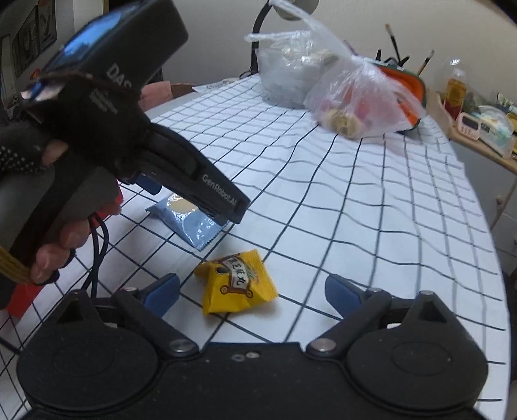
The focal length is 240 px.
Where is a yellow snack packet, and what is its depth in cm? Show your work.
Pixel: (239, 284)
Edges: (204, 291), (269, 274)
Span in the image = sqrt((269 - 204)^2 + (291 - 274)^2) = 67 px
Actual span ≈ 4.9 cm
Depth = focal length * actual span / span in the image = 240 * 4.9 / 67 = 17.6 cm
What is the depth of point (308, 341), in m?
0.15
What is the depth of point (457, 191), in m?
0.29
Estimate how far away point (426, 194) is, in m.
0.28
